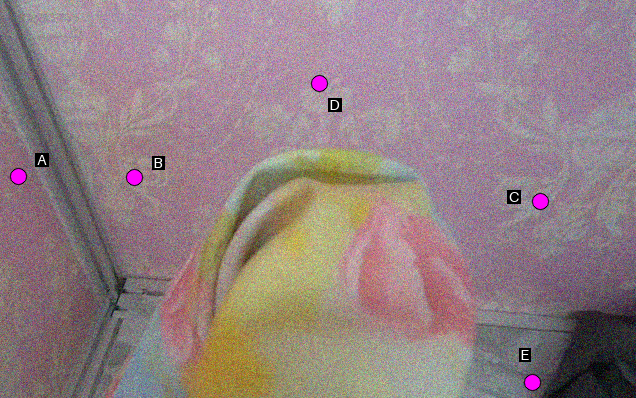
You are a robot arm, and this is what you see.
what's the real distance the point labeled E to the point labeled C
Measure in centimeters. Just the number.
21.2
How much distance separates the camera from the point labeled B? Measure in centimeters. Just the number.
48.9
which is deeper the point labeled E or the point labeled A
point labeled E
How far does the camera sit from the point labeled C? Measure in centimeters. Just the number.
51.2
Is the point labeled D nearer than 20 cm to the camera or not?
no
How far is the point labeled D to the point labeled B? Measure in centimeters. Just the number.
26.6
